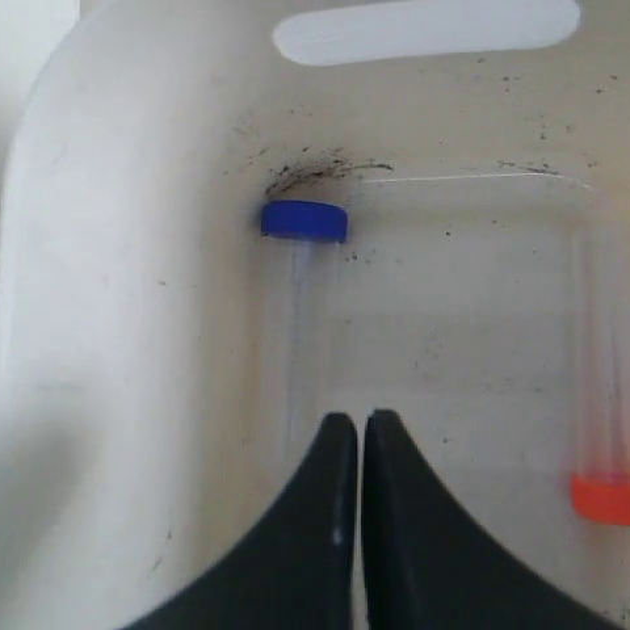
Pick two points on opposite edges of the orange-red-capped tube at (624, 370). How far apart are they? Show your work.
Physical size ~ 10.9 cm
Edge pixels: (624, 223), (624, 525)
Apparent size = 525 - 223 = 302 px
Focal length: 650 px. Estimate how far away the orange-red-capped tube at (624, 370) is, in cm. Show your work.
Depth = focal length * physical size / apparent size = 650 * 10.9 / 302 = 23.5 cm
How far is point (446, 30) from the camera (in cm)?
17.0
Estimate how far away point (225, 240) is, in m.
0.243
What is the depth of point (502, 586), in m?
0.067
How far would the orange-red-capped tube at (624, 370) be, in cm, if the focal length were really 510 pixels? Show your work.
Depth = focal length * physical size / apparent size = 510 * 10.9 / 302 = 18.4 cm
